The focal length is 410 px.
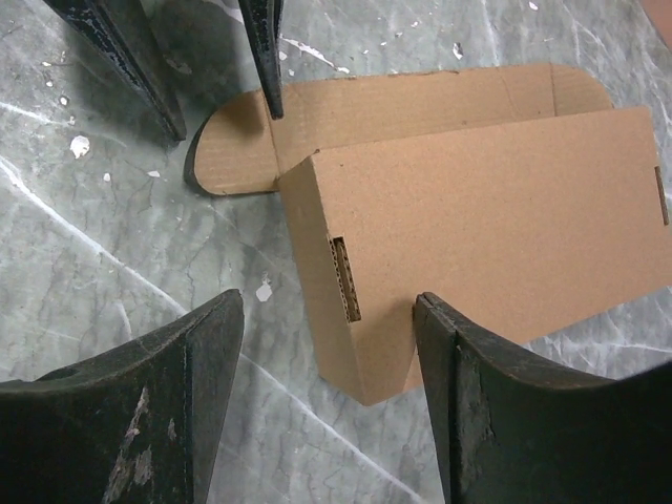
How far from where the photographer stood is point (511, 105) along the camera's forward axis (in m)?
0.24

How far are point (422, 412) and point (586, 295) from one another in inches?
3.82

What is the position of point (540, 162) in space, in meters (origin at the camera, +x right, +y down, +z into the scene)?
(0.085, -0.037, 0.177)

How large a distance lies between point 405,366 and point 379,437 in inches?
2.87

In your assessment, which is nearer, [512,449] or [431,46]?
[512,449]

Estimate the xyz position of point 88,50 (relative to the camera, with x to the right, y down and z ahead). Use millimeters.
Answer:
(-104, -80, 166)

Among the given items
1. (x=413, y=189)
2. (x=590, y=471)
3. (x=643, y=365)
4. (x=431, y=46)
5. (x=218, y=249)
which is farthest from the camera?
(x=643, y=365)

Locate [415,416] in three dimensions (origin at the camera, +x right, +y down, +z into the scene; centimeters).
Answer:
(3.6, 8.5, 21.0)

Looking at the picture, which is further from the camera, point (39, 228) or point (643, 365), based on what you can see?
point (643, 365)

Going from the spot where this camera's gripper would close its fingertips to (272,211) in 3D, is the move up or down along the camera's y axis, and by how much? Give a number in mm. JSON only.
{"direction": "up", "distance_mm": 34}

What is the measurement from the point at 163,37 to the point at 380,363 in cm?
16.3

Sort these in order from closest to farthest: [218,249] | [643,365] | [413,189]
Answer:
[413,189] < [218,249] < [643,365]

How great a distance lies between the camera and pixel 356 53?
20.9cm

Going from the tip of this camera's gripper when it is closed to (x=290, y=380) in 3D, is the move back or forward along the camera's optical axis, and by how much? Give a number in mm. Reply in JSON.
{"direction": "forward", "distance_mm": 38}

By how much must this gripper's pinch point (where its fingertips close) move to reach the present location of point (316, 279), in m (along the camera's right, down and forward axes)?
(-0.008, -0.005, 0.016)

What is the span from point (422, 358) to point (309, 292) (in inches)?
2.48

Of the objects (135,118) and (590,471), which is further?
(135,118)

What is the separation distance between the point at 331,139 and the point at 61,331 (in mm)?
139

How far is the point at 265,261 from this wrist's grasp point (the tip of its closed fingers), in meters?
0.05

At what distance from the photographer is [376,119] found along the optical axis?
206 mm

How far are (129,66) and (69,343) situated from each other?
0.347ft

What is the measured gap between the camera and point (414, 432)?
8.23 inches

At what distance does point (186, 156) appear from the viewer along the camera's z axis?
17.7cm

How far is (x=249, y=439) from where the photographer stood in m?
0.18

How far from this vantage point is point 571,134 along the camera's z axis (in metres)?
0.18

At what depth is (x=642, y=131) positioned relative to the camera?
202 millimetres

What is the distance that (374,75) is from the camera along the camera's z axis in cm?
21.1
